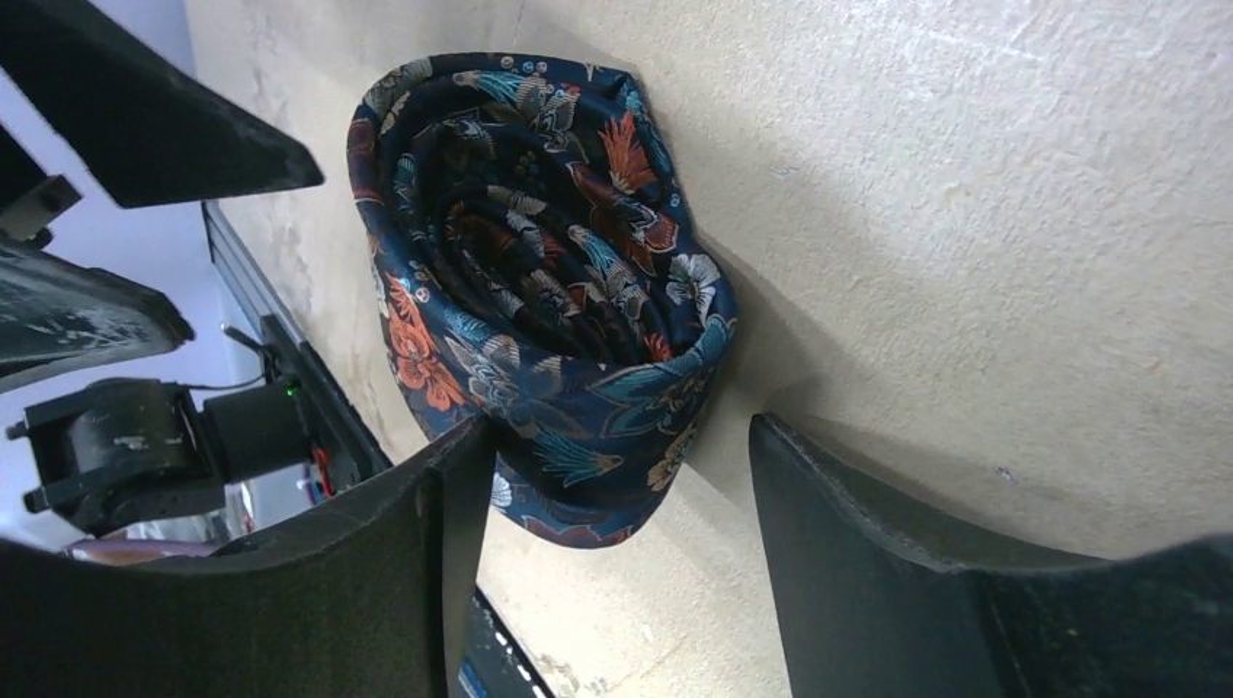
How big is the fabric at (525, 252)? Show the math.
Physical size ≈ 12.6 cm
Edges: (436, 57), (647, 517)
Size in pixels = √((647 - 436)² + (517 - 57)²) = 506 px
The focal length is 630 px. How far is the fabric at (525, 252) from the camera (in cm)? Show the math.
Distance = focal length × physical size / size in pixels = 630 × 12.6 / 506 = 15.7 cm
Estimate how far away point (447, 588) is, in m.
0.106
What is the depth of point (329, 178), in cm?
33.8
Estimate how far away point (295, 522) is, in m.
0.084
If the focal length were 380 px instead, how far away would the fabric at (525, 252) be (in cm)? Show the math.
Distance = focal length × physical size / size in pixels = 380 × 12.6 / 506 = 9.5 cm
